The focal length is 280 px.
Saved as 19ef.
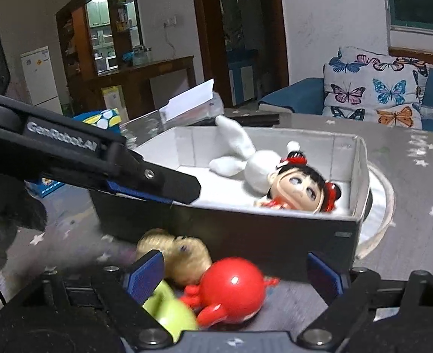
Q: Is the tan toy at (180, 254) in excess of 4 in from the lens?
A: Yes.
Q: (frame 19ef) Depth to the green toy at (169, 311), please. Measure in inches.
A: 6.7 in.
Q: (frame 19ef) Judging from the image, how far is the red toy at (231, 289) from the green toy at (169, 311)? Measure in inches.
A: 1.8 in.
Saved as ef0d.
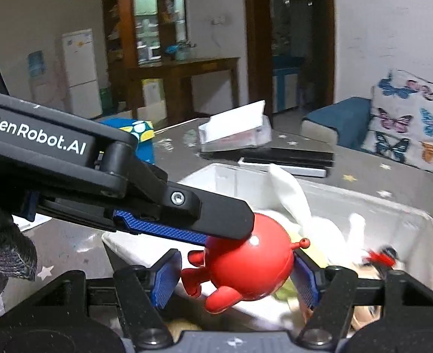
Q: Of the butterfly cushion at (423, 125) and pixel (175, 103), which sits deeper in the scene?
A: Pixel (175, 103).
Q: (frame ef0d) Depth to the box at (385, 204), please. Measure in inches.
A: 10.4 in.
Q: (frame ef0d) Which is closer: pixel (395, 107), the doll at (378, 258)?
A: The doll at (378, 258).
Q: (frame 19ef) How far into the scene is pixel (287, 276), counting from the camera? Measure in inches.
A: 8.9 in.
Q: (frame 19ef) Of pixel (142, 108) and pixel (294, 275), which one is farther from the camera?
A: Pixel (142, 108).
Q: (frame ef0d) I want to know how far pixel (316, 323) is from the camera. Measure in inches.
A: 2.3 in.
